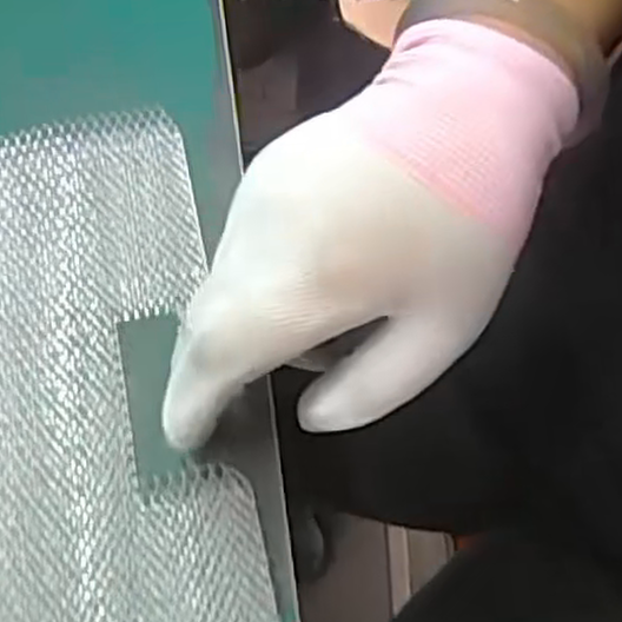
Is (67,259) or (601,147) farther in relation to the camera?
(67,259)

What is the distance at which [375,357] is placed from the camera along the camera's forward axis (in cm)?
28.7

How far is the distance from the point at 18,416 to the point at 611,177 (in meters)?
0.231

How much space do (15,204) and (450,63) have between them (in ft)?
0.622

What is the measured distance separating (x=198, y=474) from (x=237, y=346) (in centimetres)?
7.6

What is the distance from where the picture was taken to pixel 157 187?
38.0cm

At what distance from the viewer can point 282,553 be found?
320mm

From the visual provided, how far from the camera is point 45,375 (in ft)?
1.114

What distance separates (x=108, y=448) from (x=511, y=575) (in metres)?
0.237

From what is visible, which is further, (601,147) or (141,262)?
(141,262)

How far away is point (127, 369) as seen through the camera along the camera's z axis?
34.5 cm

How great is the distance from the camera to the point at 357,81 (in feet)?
4.217

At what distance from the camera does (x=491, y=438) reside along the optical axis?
494 millimetres

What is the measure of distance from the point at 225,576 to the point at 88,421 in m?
0.077

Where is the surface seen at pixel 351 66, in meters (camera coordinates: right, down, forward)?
(0.056, -0.349, 1.275)

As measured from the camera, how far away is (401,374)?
28.8cm

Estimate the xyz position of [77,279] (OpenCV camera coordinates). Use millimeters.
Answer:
(-97, -13, 360)

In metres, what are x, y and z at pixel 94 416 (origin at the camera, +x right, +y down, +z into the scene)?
(-0.083, 0.040, 0.334)

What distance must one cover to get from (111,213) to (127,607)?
160 mm

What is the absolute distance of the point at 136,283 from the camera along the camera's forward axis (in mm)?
362
